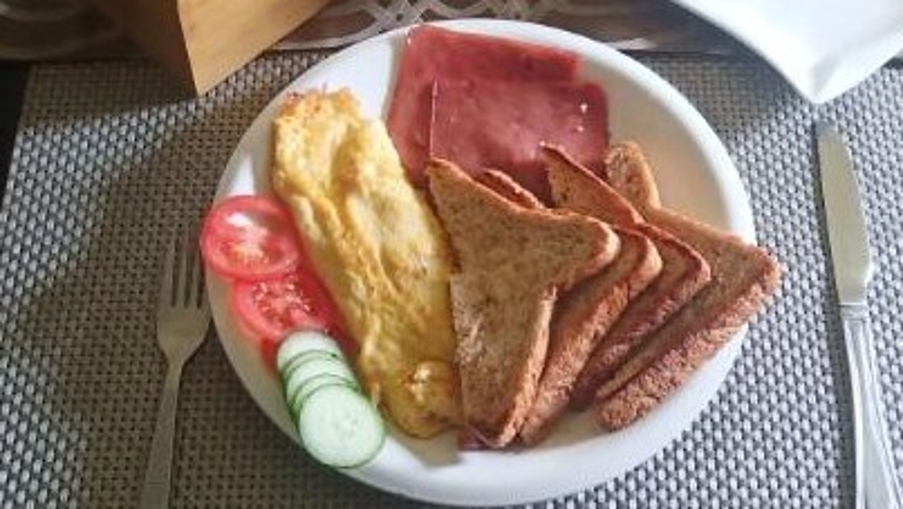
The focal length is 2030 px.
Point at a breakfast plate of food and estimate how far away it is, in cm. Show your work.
Location: (482, 263)
Edges: (205, 254), (778, 272)
Size in pixels = √((778 - 205)² + (272 - 254)²) = 573 px
Real size ≈ 26.1 cm
Distance = focal length × real size / size in pixels = 2030 × 26.1 / 573 = 92.5 cm
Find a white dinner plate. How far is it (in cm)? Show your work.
Location: (576, 433)
Edges: (424, 496), (612, 52)
Size in pixels = √((612 - 424)² + (496 - 52)²) = 482 px
Real size ≈ 21.5 cm
Distance = focal length × real size / size in pixels = 2030 × 21.5 / 482 = 90.5 cm
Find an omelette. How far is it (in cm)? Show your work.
Location: (370, 252)
Edges: (312, 95), (438, 431)
Size in pixels = √((438 - 312)² + (431 - 95)²) = 359 px
Real size ≈ 16.5 cm
Distance = focal length × real size / size in pixels = 2030 × 16.5 / 359 = 93.3 cm
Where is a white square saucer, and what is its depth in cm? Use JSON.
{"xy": [769, 3], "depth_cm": 106.6}
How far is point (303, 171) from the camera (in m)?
0.96
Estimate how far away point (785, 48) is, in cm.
104.6
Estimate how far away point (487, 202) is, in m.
0.94
